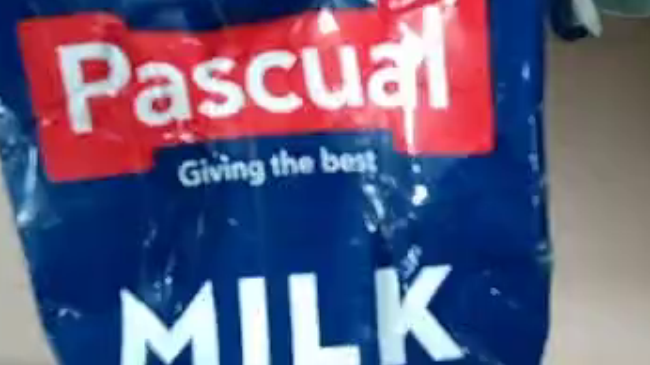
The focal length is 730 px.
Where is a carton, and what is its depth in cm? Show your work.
Pixel: (290, 138)
Edges: (16, 210), (544, 138)
Size in pixels = √((544 - 16)² + (210 - 138)²) = 533 px
Actual size ≈ 5.6 cm
Depth = focal length · actual size / size in pixels = 730 · 5.6 / 533 = 7.7 cm
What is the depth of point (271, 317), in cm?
7.7
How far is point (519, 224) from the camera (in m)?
0.077
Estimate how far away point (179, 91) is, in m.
0.073
